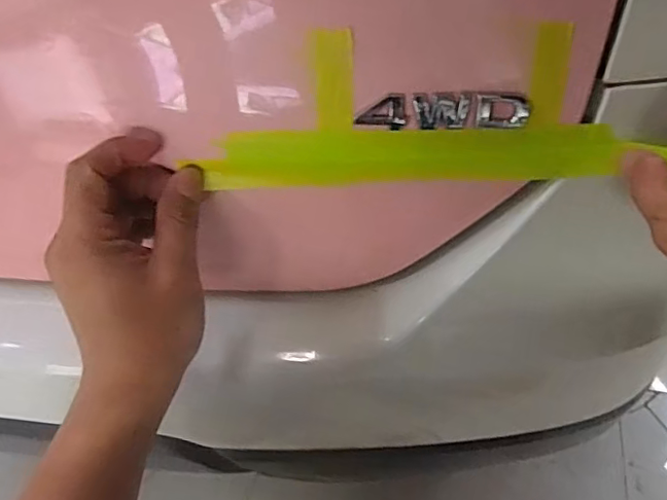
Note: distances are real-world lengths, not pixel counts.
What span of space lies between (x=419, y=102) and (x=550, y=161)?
0.076m

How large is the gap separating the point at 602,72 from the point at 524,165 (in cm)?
5.9

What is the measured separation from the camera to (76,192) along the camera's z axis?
0.270m

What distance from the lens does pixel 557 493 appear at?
2.939ft

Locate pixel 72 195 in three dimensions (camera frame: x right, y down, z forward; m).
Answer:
(-0.123, -0.025, 0.271)

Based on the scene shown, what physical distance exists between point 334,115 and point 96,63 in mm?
1004

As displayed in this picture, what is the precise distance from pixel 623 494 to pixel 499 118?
2.768 feet

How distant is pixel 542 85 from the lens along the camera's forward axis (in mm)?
291

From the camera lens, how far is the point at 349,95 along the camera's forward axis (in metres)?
0.290

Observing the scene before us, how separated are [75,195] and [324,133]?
0.124 meters

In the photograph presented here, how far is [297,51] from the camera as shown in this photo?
85.2cm

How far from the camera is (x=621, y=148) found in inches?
12.03

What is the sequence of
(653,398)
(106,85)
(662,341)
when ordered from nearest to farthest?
(662,341)
(653,398)
(106,85)

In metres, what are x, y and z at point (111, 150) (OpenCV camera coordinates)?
(-0.108, -0.048, 0.281)

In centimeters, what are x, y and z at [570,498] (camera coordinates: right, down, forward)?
(37.0, 38.8, 89.0)

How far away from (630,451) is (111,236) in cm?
96.1

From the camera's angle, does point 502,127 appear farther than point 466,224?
No

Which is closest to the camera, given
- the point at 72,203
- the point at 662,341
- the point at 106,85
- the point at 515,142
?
the point at 72,203

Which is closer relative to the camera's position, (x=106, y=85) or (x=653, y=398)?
(x=653, y=398)

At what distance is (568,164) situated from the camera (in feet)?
0.998

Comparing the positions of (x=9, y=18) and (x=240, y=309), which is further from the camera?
(x=9, y=18)

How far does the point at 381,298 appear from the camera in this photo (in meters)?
0.380

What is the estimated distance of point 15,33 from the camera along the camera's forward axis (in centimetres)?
105.3
